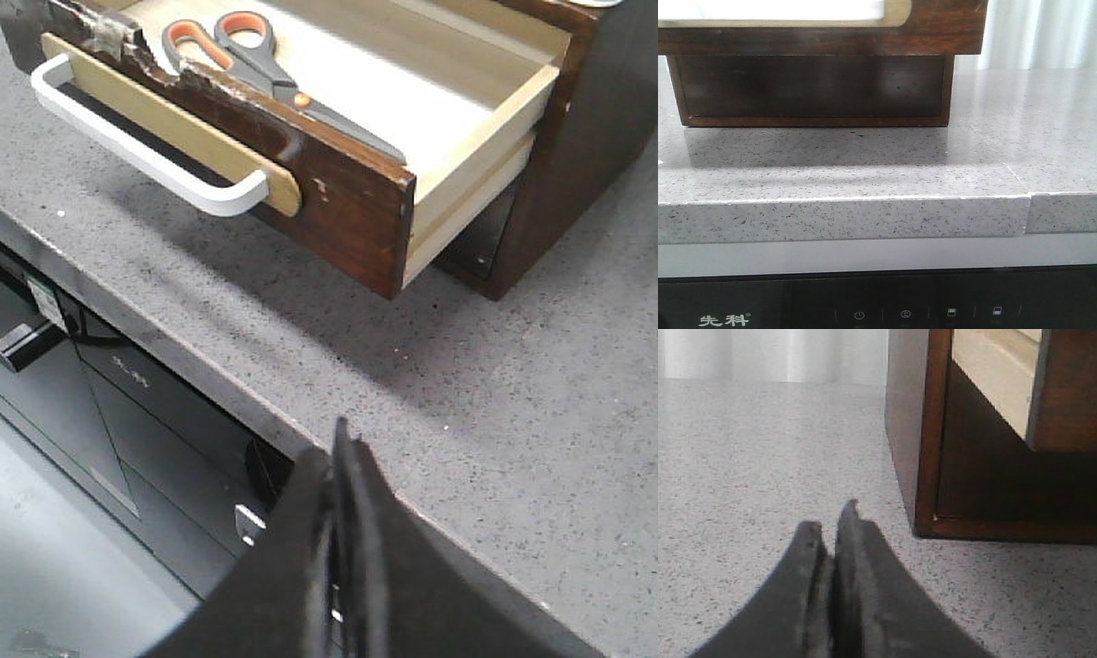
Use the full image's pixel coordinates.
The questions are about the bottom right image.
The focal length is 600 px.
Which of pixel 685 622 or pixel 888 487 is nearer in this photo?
pixel 685 622

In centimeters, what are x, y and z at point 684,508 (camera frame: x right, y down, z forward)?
(-13.0, 1.1, 40.3)

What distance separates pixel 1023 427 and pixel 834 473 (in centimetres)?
27.7

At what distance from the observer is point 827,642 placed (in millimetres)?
85

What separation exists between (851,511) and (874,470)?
14.50 inches

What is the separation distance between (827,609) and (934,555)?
269 millimetres

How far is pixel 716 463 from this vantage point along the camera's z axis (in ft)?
1.591

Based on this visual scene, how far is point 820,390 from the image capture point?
74.3 centimetres

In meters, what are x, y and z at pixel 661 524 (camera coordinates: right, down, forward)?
(-0.137, 0.020, 0.379)

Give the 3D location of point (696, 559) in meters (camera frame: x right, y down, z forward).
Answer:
(-0.103, 0.037, 0.343)

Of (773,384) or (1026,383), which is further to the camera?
(773,384)

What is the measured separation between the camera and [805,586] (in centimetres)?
8.7

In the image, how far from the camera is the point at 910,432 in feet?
1.331

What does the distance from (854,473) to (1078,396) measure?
294 millimetres

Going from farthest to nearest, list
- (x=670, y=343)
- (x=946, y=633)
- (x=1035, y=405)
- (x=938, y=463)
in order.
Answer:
(x=670, y=343), (x=938, y=463), (x=1035, y=405), (x=946, y=633)

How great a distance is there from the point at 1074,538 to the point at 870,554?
310 mm

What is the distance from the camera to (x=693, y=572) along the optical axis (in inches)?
12.97

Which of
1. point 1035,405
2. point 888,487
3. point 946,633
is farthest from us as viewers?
point 888,487

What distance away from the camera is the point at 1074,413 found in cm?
20.2

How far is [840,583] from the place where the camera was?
0.357 ft

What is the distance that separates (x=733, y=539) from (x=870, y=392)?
0.418m

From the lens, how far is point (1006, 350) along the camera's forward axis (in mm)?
239

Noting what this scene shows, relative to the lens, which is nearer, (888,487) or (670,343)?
(888,487)
